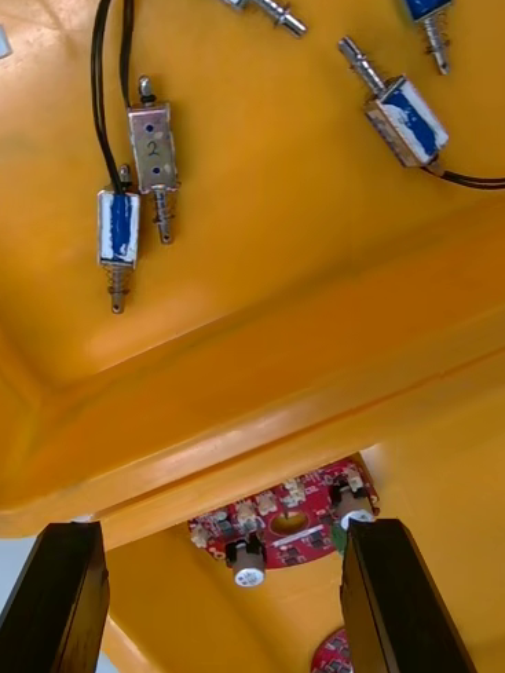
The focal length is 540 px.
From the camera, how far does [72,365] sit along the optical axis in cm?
24.2

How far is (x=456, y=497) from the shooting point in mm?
289

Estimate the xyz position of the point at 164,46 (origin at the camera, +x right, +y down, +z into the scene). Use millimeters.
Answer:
(-31, -103, 181)

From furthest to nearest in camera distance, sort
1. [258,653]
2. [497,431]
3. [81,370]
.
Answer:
1. [258,653]
2. [497,431]
3. [81,370]

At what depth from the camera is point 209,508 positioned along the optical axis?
0.650ft

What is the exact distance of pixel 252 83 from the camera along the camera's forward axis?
0.618 ft

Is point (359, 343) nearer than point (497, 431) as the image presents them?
Yes

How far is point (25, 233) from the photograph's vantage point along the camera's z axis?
21.0 cm

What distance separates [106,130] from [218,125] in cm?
4.2

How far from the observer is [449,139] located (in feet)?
0.66

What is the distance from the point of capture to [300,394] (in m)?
0.18

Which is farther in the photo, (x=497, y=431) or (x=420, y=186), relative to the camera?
(x=497, y=431)

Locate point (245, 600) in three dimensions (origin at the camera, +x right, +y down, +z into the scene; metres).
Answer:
(-0.004, 0.149, 0.321)

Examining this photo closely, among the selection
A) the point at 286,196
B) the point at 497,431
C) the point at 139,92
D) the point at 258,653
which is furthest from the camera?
the point at 258,653

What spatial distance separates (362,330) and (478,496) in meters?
0.15

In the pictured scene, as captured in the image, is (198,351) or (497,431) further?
(497,431)

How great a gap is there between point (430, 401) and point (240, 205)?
0.10 meters

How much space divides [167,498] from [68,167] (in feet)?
0.42

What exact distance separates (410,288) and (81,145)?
132mm

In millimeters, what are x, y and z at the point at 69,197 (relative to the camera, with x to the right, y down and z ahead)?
(-72, -54, 204)

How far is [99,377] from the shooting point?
0.790ft

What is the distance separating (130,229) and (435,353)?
0.380 ft

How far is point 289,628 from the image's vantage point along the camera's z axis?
13.17 inches
